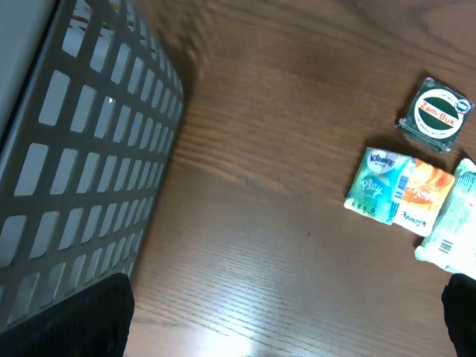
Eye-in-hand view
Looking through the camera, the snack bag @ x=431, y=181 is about 13.8 in away.
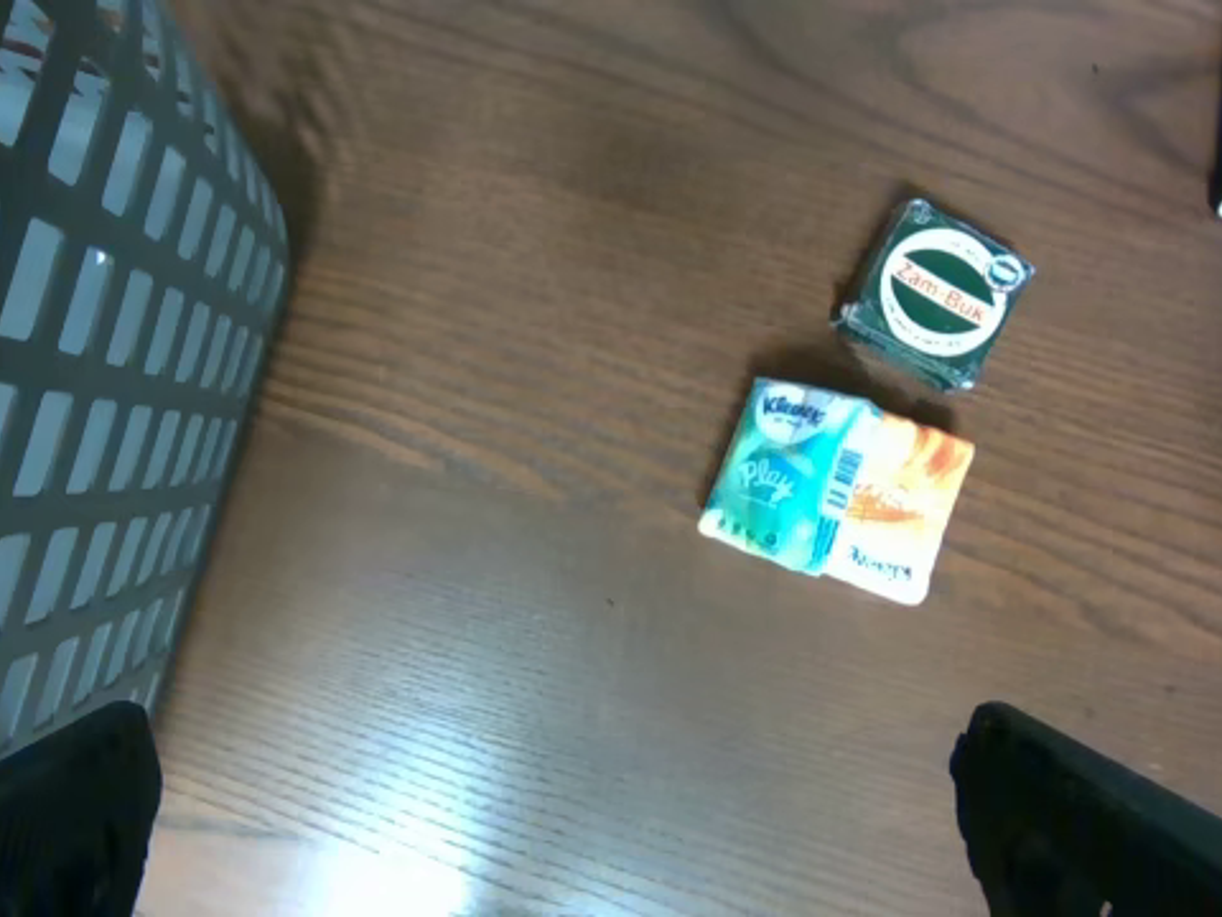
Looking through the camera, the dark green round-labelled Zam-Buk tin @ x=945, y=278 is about 14.2 in away.
